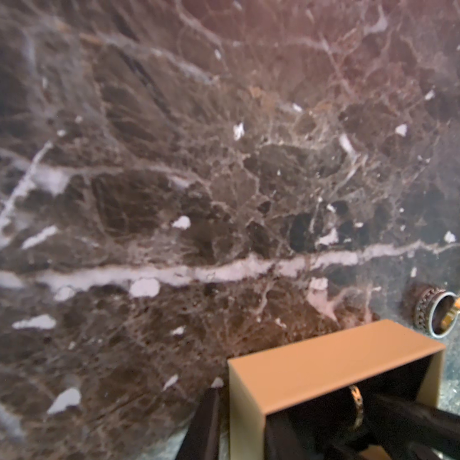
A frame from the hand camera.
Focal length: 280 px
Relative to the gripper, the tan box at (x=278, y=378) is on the right.
